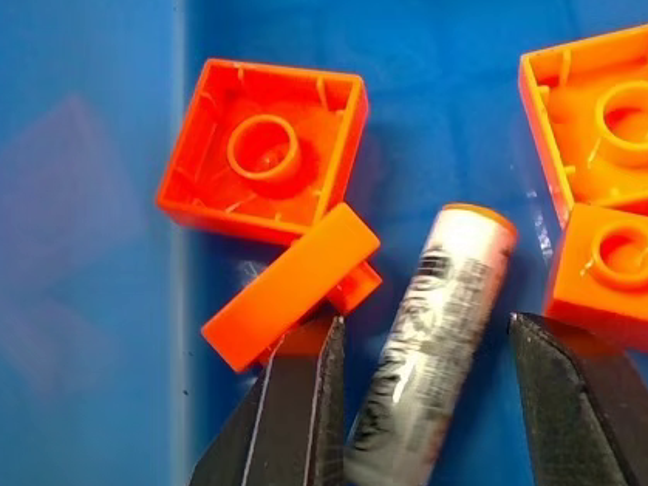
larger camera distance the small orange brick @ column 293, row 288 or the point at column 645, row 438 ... small orange brick @ column 293, row 288
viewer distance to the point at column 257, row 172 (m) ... 0.11
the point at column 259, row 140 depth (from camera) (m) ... 0.11
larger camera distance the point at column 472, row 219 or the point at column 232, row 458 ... point at column 472, row 219
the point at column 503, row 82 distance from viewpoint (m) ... 0.13
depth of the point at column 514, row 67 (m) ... 0.13
